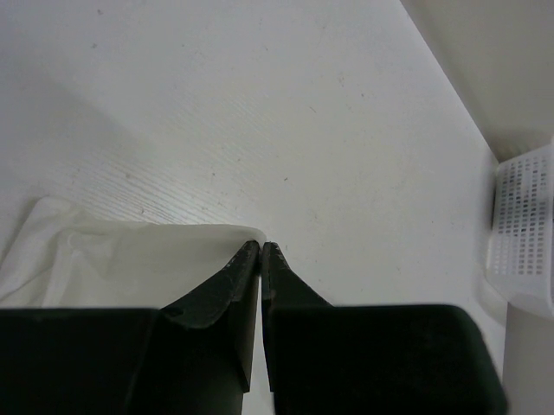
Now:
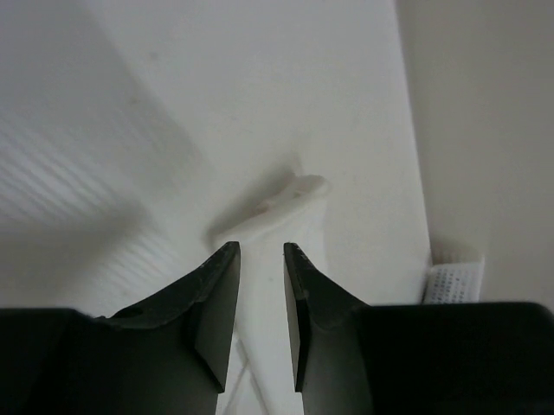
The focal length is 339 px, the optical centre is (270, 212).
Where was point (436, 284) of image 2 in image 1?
[505, 181]
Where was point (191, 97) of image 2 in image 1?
[138, 34]
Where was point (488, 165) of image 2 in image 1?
[517, 28]
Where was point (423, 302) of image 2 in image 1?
[494, 203]
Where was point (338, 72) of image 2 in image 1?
out of view
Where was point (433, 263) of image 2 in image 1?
[498, 161]
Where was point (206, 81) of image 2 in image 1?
[147, 20]
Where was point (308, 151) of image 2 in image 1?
[271, 60]
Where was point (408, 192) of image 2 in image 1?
[428, 87]
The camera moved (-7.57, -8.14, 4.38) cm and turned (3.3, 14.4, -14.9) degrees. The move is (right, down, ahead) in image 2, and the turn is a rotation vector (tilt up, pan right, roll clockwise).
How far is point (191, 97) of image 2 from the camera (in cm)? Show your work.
Same point in image 1: (138, 34)
Lens distortion: small
Without the rotation = (138, 34) rotated by (-3.3, -14.4, 14.9) degrees = (91, -3)
Shift in x = 91 - 191 = -100 px
Pixels from centre = 91 - 270 = -179 px
Depth = (focal length * move right - pixels from centre * move ahead) / shift = (339 * (-7.57) - (-179) * 4.38) / (-100) = (-2566.23 - (-784.02)) / (-100) = -1782.21 / (-100) = 17.8 cm
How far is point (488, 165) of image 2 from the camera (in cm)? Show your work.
Same point in image 1: (517, 28)
Lens distortion: small
Without the rotation = (517, 28) rotated by (-3.3, -14.4, 14.9) degrees = (430, 124)
Shift in x = 430 - 488 = -58 px
Pixels from centre = 430 - 270 = 160 px
Depth = (focal length * move right - pixels from centre * move ahead) / shift = (339 * (-7.57) - 160 * 4.38) / (-58) = (-2566.23 - 700.8) / (-58) = -3267.03 / (-58) = 56.3 cm
